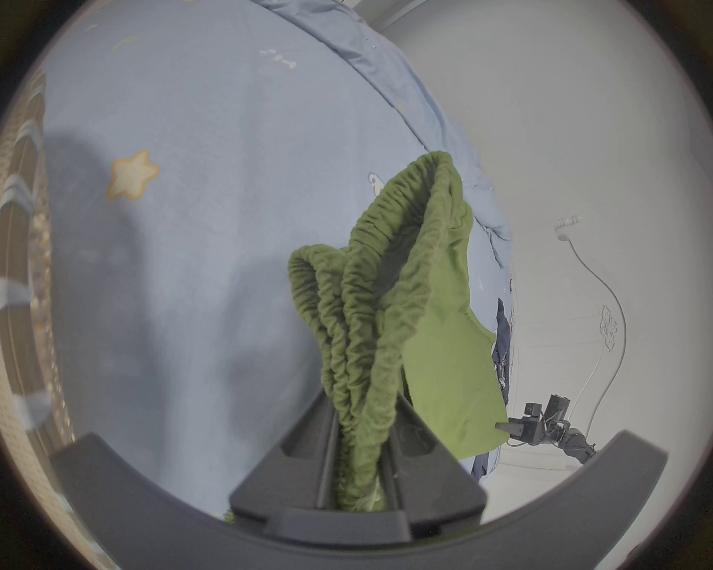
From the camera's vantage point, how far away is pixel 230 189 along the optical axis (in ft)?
0.341

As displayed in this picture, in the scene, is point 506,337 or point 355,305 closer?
point 355,305

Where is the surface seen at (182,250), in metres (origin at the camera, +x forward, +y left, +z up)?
(0.083, 0.097, 0.020)

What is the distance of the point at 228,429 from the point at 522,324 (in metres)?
1.244

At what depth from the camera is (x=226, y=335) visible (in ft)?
0.310

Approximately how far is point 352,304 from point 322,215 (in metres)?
0.105

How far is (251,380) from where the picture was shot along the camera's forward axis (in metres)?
0.099

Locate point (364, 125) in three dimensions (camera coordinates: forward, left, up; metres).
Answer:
(0.220, -0.010, 0.223)

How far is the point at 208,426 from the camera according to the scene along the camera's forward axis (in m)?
0.076

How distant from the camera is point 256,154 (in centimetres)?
11.8

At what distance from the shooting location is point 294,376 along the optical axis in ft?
0.386

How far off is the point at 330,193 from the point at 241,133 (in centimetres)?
9.1

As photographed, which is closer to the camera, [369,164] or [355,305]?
[355,305]

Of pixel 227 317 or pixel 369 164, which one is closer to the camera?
pixel 227 317

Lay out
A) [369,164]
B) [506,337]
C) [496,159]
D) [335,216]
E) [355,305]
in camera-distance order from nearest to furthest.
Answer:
1. [355,305]
2. [335,216]
3. [369,164]
4. [506,337]
5. [496,159]

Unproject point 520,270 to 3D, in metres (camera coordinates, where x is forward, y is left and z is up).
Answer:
(0.964, -1.021, 0.094)

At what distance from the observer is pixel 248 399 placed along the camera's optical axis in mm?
95

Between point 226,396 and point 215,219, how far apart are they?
10.5 cm

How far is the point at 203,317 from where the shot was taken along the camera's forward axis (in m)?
0.087

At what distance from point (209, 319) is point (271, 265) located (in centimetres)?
5.1

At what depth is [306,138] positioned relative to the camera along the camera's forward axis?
15.1 centimetres

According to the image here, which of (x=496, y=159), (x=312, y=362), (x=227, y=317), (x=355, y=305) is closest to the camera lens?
(x=355, y=305)

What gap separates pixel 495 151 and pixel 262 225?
1.720 metres
